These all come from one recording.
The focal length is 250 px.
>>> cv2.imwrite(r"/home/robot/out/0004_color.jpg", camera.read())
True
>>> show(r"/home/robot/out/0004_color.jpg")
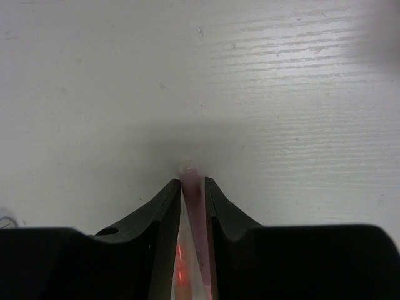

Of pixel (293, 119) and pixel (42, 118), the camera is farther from pixel (42, 118).
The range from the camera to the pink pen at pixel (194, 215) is 0.159 meters.
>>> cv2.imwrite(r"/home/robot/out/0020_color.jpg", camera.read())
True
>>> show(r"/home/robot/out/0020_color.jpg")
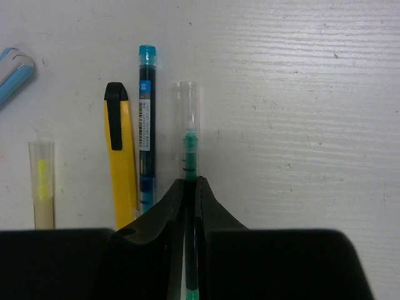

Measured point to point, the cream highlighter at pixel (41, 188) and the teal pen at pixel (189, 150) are 0.107 meters apart.
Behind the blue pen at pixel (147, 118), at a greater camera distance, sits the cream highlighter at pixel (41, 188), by 0.022 meters.
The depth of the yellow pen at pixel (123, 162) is 0.150 meters.
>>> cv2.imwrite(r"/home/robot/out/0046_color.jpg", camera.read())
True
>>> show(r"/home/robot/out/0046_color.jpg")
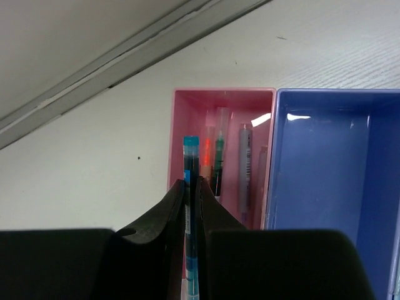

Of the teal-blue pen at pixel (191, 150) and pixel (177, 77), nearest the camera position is the teal-blue pen at pixel (191, 150).
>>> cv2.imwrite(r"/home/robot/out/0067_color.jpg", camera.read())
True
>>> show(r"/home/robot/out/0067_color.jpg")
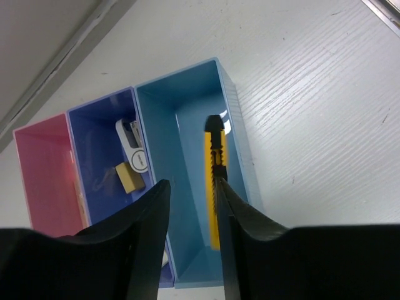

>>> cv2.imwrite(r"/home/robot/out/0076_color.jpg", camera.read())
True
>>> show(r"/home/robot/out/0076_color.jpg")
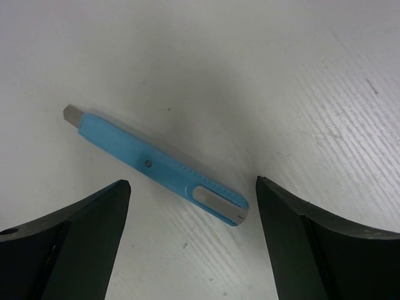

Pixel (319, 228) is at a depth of 0.074 meters.
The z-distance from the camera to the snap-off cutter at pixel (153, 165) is 0.158 meters.
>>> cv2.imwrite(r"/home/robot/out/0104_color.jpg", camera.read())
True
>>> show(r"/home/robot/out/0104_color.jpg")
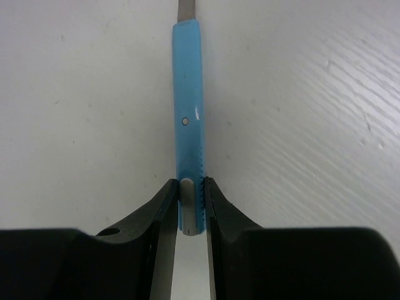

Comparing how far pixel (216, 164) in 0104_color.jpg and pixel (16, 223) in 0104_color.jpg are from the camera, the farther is pixel (16, 223) in 0104_color.jpg.
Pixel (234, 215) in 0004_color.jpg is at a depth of 0.089 meters.
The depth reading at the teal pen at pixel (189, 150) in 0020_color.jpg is 0.147 meters.
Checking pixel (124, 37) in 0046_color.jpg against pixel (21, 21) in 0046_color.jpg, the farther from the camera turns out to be pixel (124, 37) in 0046_color.jpg.
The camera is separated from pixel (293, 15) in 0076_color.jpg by 0.132 meters.
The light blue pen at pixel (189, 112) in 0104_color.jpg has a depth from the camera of 0.138 meters.
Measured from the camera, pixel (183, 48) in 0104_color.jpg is 0.136 meters away.
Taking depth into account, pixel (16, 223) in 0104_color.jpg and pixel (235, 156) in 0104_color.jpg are 0.199 meters apart.
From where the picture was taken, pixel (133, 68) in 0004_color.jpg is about 0.150 meters away.
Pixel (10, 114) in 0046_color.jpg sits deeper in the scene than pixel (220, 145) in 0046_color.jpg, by 0.127 meters.
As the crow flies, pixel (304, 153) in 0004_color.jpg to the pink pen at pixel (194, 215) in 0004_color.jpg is 0.077 meters.
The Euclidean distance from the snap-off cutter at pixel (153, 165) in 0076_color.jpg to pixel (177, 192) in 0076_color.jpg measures 0.023 meters.
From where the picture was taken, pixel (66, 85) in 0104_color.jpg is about 0.176 meters away.
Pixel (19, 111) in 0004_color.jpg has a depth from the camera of 0.168 meters.
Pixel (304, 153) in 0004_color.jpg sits 0.143 meters from the camera.
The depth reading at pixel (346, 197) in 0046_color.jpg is 0.205 meters.
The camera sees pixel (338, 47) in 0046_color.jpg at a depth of 0.207 meters.
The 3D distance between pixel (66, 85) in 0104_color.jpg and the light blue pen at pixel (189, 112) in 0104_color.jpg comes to 0.102 meters.
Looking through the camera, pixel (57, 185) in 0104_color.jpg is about 0.192 meters away.
